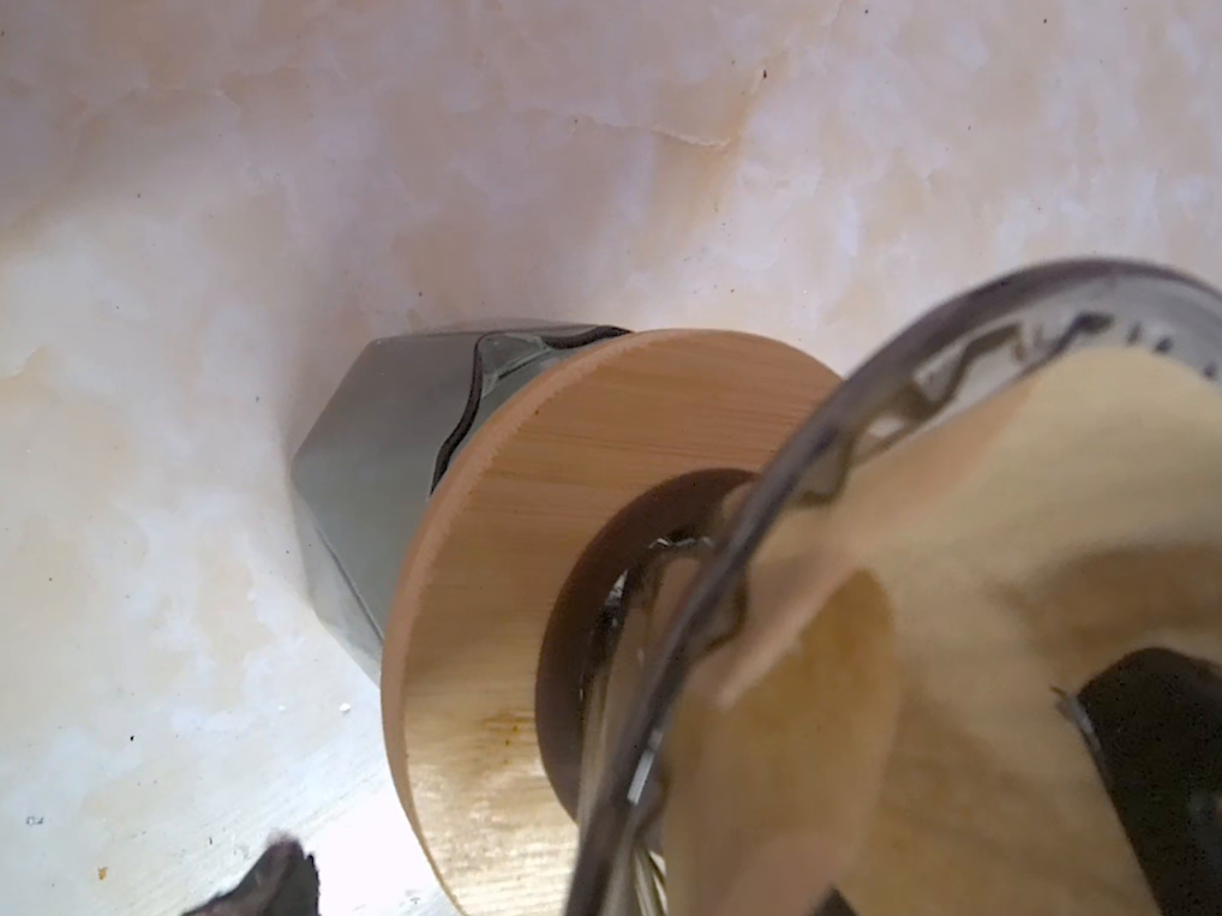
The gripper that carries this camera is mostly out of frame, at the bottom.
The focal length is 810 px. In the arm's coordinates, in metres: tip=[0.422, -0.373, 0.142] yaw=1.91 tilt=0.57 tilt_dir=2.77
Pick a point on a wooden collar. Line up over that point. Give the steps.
Wooden collar: at (481, 650)
Spot straight below the gripper: (462, 823)
Offset right in the picture ≈ 0.003 m
Offset up in the picture ≈ 0.022 m
Picture right, in the arm's axes = (cos(yaw), sin(yaw)) = (cos(1.91), sin(1.91)) = (-0.333, 0.943)
Picture up, in the arm's axes = (-sin(yaw), cos(yaw)) = (-0.943, -0.333)
Move = offset right × picture right + offset up × picture up = 0.003 × (-0.333, 0.943) + 0.022 × (-0.943, -0.333) = (-0.022, -0.004) m
Target = tip + move = (0.422, -0.373) + (-0.022, -0.004) = (0.400, -0.377) m
Length of the move = √((-0.022)² + (-0.004)²) = 0.022 m
Lined up before moving (within 0.02 m)? 0.022 ≥ 0.02, so no
